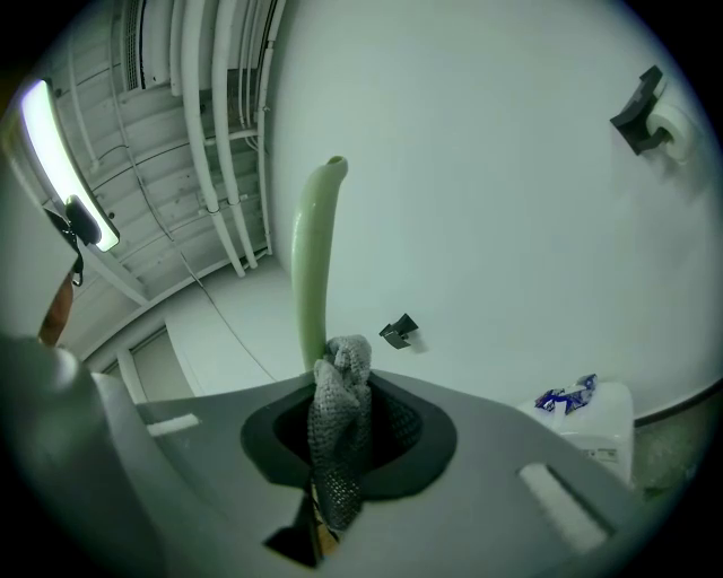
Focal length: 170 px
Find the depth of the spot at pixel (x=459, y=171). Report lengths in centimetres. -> Approximately 37.4 cm.
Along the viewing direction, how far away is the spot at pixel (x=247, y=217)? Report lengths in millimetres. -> Its depth is about 1683 mm.
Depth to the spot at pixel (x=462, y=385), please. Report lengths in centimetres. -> I'd estimate 73.6 cm.
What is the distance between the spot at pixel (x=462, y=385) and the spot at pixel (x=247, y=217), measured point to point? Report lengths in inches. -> Somewhere around 95.7 in.
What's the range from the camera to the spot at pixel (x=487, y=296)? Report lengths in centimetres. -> Roughly 48.0 cm.
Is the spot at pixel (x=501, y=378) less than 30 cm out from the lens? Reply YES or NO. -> NO.
